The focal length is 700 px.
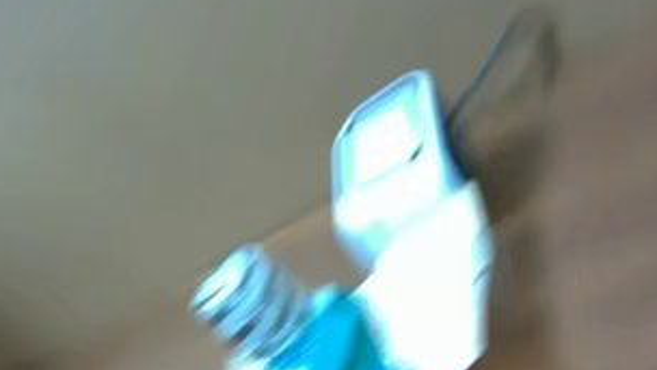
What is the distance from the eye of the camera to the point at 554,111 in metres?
0.623

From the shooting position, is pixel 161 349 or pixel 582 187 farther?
pixel 161 349

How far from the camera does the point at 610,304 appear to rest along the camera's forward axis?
405mm

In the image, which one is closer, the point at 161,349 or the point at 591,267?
the point at 591,267

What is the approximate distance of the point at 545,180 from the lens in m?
0.548

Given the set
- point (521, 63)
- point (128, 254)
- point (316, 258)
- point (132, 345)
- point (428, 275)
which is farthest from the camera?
point (128, 254)

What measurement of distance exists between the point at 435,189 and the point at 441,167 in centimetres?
2.2

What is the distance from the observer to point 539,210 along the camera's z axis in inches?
20.48

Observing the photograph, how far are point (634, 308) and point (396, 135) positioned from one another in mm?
224

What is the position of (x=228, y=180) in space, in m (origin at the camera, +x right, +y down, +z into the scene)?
(-0.108, -0.005, 0.742)

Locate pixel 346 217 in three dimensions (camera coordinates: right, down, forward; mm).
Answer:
(12, 25, 538)

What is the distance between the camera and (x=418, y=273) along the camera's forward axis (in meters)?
0.505

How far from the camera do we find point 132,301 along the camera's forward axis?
2.869 ft

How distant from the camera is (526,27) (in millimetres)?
590

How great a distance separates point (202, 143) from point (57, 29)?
0.190 metres

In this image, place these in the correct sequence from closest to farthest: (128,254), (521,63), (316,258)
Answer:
(521,63)
(316,258)
(128,254)

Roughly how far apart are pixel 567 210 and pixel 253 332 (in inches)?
12.41

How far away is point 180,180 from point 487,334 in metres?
0.418

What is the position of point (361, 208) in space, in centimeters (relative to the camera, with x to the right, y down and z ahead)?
(2.3, 1.8, 53.2)

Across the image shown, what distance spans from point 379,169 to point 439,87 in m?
0.128

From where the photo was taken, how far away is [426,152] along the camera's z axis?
0.544 m

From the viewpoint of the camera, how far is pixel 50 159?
78.2 cm

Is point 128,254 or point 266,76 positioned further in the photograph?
point 128,254
